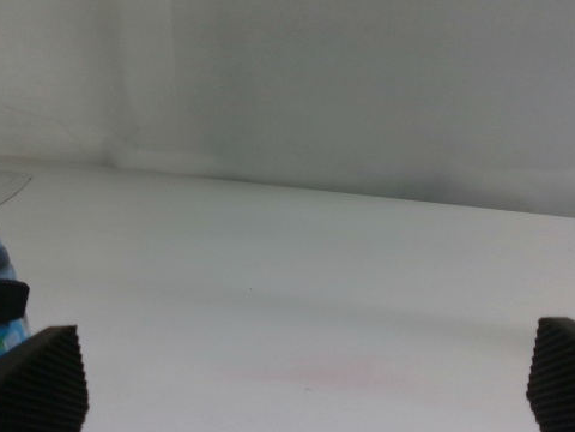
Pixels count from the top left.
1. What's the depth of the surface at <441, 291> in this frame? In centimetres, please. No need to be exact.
The surface at <441, 291> sits about 44 centimetres away.
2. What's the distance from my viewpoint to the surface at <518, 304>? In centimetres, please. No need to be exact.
Estimated at 43 centimetres.
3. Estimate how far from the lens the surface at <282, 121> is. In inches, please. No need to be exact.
Estimated at 23 inches.
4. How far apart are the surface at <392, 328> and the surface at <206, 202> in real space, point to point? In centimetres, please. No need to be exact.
26 centimetres
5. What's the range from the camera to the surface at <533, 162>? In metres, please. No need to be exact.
Approximately 0.55 metres.
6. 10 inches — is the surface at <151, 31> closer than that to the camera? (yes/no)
no
